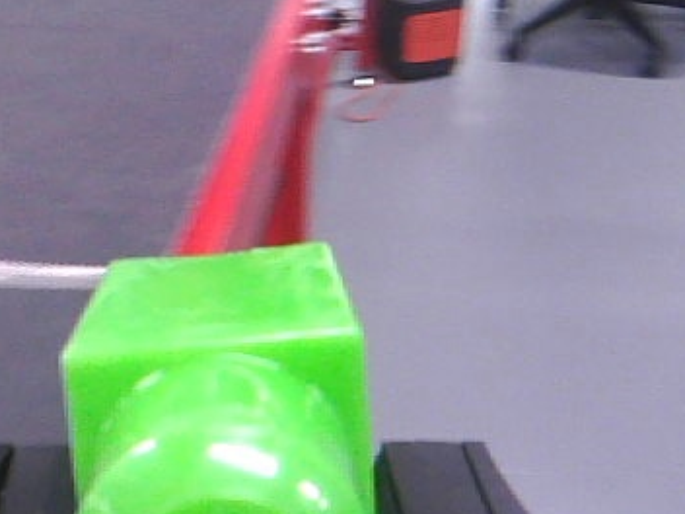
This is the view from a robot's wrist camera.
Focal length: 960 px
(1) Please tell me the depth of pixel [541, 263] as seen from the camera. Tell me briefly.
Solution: The camera sees pixel [541, 263] at a depth of 2.53 m.
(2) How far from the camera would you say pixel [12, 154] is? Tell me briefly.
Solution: The camera sees pixel [12, 154] at a depth of 0.81 m.
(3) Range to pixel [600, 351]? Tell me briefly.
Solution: Pixel [600, 351] is at a depth of 2.27 m.
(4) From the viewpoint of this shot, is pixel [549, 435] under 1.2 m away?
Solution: No
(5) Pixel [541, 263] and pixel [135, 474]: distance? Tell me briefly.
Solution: As the crow flies, pixel [541, 263] to pixel [135, 474] is 2.50 m.
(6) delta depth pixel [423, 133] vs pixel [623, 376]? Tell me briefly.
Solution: The extra depth of pixel [423, 133] over pixel [623, 376] is 0.88 m.
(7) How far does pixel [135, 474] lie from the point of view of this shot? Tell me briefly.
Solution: The distance from the camera to pixel [135, 474] is 0.09 m.
